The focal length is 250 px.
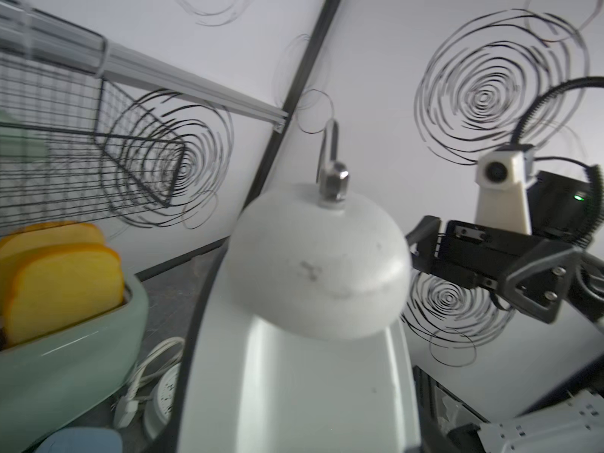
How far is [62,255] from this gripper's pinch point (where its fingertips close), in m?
0.310

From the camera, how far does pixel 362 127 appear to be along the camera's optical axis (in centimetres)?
72.3

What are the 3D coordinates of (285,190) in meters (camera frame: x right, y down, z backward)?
(-0.006, -0.012, -0.090)

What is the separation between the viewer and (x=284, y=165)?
840 mm

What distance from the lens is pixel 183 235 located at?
0.691 meters

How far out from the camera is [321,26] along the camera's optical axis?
0.704 m

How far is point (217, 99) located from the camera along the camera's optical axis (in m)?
0.504

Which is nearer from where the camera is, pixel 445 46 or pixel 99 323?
pixel 99 323

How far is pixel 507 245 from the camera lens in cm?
25.8

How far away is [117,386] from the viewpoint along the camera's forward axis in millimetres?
377

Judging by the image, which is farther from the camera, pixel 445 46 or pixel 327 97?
pixel 327 97

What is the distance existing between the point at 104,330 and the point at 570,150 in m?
0.918

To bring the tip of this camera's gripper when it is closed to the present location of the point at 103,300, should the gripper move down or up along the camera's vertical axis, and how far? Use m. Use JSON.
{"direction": "down", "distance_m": 0.038}

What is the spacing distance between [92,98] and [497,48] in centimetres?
80.1

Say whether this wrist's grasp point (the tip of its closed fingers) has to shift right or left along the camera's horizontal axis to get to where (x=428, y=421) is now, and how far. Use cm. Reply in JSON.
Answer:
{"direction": "right", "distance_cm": 4.3}

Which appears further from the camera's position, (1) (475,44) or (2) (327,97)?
(2) (327,97)

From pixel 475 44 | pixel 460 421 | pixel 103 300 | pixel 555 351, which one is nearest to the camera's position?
pixel 460 421

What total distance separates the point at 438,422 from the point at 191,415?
0.074 meters

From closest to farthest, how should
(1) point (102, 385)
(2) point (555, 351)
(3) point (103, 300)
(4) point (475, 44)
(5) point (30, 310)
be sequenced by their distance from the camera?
1. (5) point (30, 310)
2. (3) point (103, 300)
3. (1) point (102, 385)
4. (4) point (475, 44)
5. (2) point (555, 351)

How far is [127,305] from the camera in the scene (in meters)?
0.337

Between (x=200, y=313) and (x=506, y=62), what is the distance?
0.799 meters

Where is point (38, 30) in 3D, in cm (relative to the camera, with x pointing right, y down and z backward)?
(-26.3, -18.4, -25.2)

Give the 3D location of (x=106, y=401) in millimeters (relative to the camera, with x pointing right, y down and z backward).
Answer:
(-291, 243, -371)

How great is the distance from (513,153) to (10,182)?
1.962 feet

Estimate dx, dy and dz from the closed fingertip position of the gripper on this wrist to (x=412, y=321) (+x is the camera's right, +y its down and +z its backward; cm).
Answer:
(33.6, 22.1, -67.6)

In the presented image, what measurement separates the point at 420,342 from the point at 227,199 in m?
0.726

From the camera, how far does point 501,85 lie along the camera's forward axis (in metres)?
0.590
